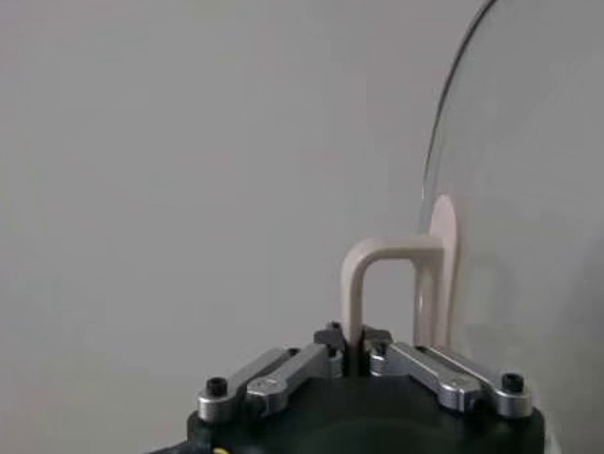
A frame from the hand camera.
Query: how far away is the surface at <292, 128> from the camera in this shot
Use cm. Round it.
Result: 63 cm
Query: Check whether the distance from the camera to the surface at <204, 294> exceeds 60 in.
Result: No
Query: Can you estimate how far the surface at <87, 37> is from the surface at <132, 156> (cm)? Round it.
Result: 17 cm
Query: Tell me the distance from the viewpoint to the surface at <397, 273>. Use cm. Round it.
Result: 69 cm
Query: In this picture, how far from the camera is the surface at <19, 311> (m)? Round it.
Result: 0.83 m
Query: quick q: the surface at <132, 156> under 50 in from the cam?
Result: Yes
